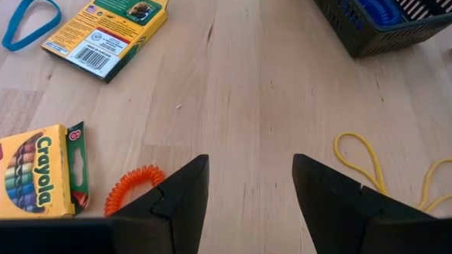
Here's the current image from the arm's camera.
> Tell me which is closer to the gripper: the Crayola crayon box at (x=33, y=189) or the yellow crayon box at (x=100, y=39).
the Crayola crayon box
> gripper-frame offset to the blue coil at (x=378, y=3)? Roughly is fine.
14 cm to the right / 8 cm up / 18 cm forward
> how far left right up down to get on the orange coil at (x=143, y=174)
Roughly is fine.
7 cm to the left / 4 cm down
